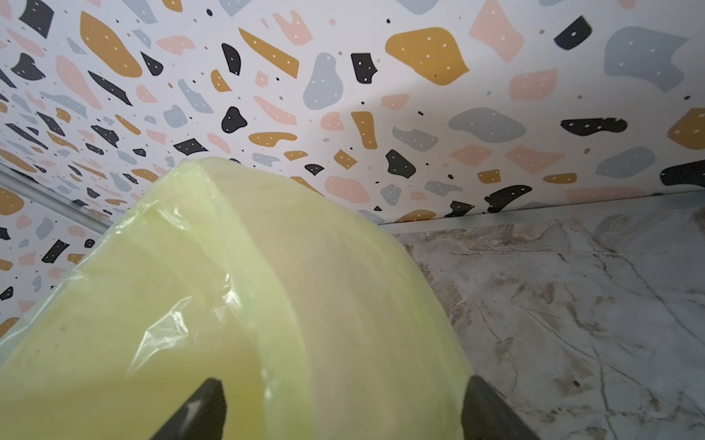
Comparing how far the point at (160, 23) and the point at (432, 34) are from the camera, the nearer is the point at (432, 34).
The estimated depth of the point at (492, 153) from the camera is 30.9 cm.
From the viewpoint of this photo, the point at (602, 40) is 20.9 cm away.
The camera sees the point at (490, 117) at a depth of 27.6 cm.
The point at (626, 366) sits 23.8 cm from the camera.
The estimated depth of the point at (679, 313) from the camera is 23.6 cm.
